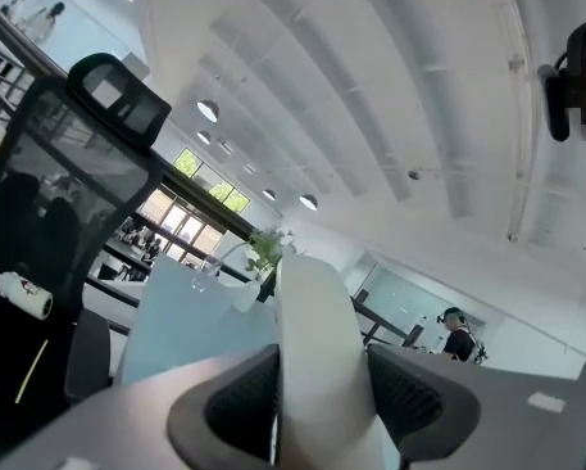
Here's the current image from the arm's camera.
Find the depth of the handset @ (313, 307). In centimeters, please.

roughly 10.3 cm

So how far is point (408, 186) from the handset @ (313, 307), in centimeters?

roughly 440.2 cm

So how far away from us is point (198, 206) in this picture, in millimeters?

roughly 744 mm

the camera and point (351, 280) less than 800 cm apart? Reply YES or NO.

YES

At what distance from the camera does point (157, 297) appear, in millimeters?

roughly 419 mm

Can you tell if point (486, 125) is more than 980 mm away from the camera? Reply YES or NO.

YES

